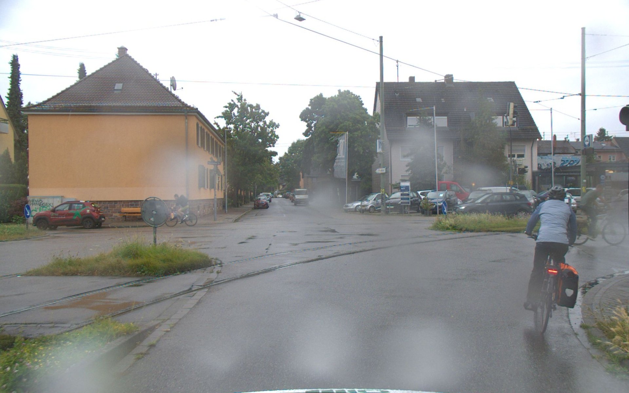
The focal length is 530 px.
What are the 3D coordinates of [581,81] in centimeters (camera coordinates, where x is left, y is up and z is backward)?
(-1740, 707, -3514)

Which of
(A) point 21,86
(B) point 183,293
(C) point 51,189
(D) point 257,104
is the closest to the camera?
(B) point 183,293

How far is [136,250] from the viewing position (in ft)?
36.2

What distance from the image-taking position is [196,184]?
34310 mm

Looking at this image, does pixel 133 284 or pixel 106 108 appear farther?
pixel 106 108

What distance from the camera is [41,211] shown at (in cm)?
3285

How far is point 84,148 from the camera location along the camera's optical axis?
33615 millimetres

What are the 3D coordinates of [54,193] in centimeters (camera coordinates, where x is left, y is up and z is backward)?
(1677, -1, -3347)

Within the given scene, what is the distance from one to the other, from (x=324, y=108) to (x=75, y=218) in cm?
2989

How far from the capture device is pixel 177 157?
34131 mm

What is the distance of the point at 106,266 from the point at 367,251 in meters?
6.58

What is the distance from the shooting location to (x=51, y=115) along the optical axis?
33334mm

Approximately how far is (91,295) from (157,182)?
2675 cm

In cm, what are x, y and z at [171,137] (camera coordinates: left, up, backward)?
(955, 343, -3411)

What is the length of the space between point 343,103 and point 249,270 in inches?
1675

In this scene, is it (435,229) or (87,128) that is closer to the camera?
(435,229)

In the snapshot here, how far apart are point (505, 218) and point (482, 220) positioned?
64.5 inches

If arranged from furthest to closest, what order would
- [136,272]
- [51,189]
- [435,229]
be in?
[51,189]
[435,229]
[136,272]

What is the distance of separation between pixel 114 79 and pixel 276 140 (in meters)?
27.1

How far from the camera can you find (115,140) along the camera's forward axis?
1330 inches

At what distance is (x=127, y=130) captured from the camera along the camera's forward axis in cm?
3381

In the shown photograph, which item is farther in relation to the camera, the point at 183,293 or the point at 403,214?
the point at 403,214

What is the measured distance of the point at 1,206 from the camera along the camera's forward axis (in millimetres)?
32212
